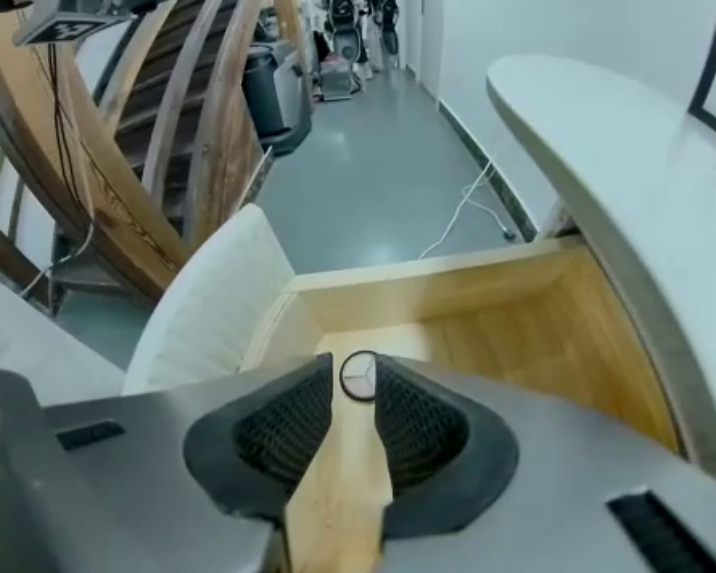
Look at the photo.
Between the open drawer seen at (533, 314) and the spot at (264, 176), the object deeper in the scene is the spot at (264, 176).
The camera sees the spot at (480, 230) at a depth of 1039 mm.
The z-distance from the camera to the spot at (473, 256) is 190 mm.
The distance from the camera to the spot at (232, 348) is 153 mm.
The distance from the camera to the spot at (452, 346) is 256 mm.
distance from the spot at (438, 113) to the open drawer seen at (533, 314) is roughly 2161 mm
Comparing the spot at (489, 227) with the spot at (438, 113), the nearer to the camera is the spot at (489, 227).
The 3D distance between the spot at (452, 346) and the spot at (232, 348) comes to 213 mm.
